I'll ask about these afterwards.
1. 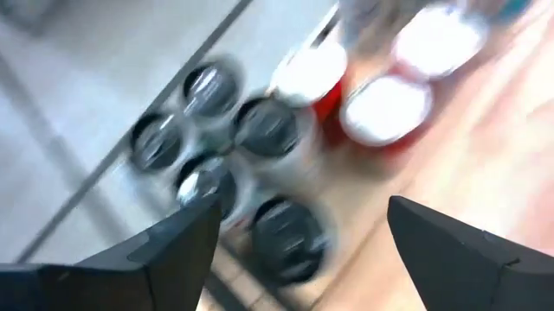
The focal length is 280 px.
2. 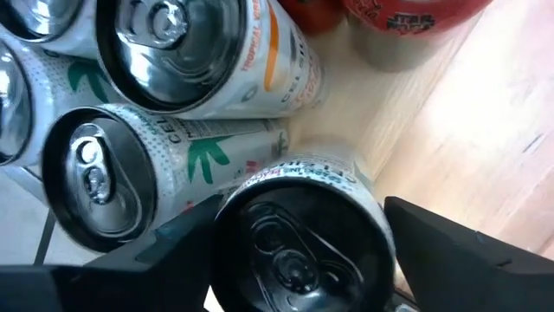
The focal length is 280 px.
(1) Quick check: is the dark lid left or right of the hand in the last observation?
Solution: left
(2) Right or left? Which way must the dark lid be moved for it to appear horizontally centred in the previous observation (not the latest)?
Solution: right
